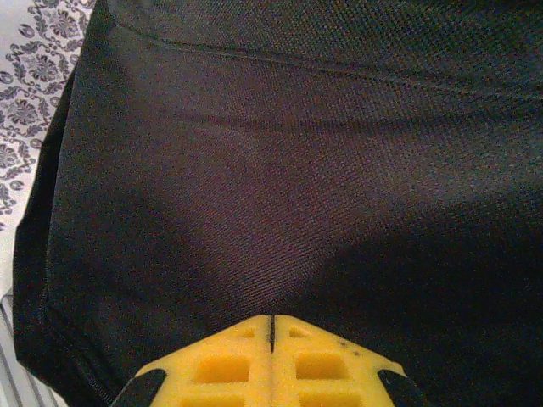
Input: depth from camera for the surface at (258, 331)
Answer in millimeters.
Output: 80
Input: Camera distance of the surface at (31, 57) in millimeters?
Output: 393
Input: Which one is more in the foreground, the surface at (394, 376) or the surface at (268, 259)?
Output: surface at (394, 376)
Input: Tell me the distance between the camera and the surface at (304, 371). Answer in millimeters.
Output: 71
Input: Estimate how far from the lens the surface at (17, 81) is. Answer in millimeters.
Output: 392
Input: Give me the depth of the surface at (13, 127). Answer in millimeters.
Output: 404
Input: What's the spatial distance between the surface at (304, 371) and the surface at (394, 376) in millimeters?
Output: 19
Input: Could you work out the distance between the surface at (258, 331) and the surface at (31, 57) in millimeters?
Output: 471
